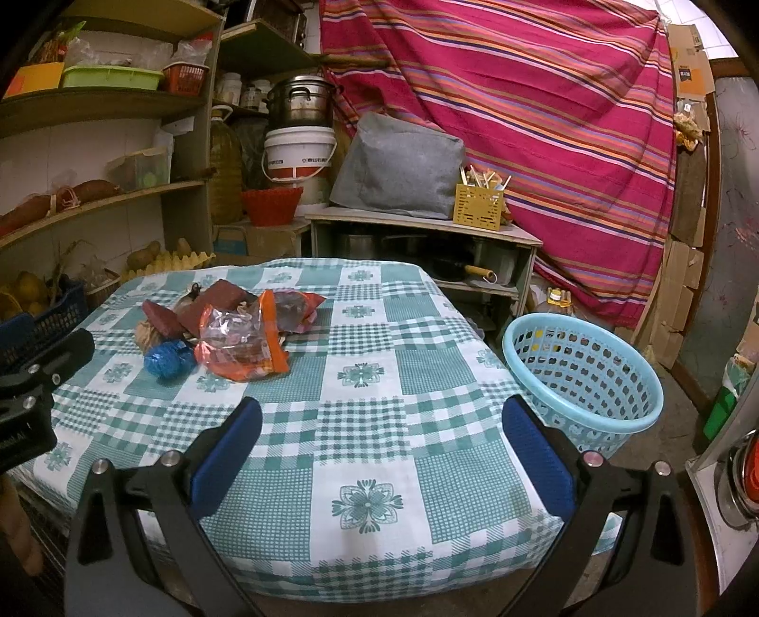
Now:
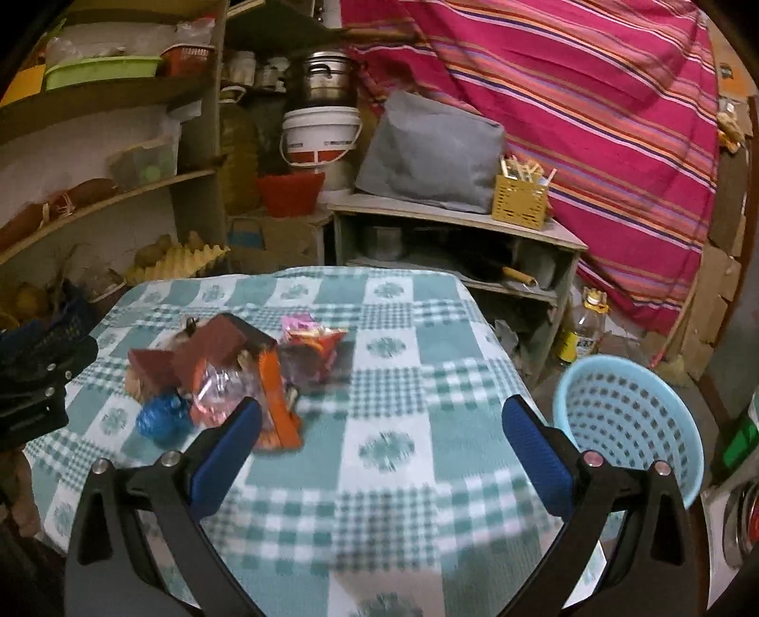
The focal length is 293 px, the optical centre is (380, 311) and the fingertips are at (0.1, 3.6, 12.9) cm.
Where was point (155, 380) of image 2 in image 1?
[166, 324]
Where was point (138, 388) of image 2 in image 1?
[147, 336]
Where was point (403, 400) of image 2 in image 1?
[373, 343]
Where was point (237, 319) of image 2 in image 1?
[235, 285]
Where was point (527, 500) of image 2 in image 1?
[485, 407]
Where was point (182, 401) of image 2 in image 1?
[187, 344]
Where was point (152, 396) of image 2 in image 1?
[160, 339]
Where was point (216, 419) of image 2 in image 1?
[218, 357]
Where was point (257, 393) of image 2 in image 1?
[255, 325]
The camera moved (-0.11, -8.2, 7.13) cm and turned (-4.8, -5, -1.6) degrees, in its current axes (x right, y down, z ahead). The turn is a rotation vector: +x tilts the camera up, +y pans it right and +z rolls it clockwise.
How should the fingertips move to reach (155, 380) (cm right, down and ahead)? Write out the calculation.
Match in image 1: (166, 324)
Lens distortion: too large to triangulate
Estimated depth ≈ 21.7 cm
Right of the camera ≈ -21.9 cm
Down from the camera ≈ 6.7 cm
From the fingertips = (right, down, depth) - fingertips = (-21.9, 6.7, 21.7) - (0.1, 3.6, 12.9) = (-22.0, 3.1, 8.8) cm
Between the fingers? no
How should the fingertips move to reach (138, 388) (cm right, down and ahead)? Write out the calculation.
Match in image 1: (147, 336)
Lens distortion: too large to triangulate
Estimated depth ≈ 21.6 cm
Right of the camera ≈ -25.0 cm
Down from the camera ≈ 8.0 cm
From the fingertips = (right, down, depth) - fingertips = (-25.0, 8.0, 21.6) - (0.1, 3.6, 12.9) = (-25.1, 4.4, 8.7) cm
Between the fingers? no
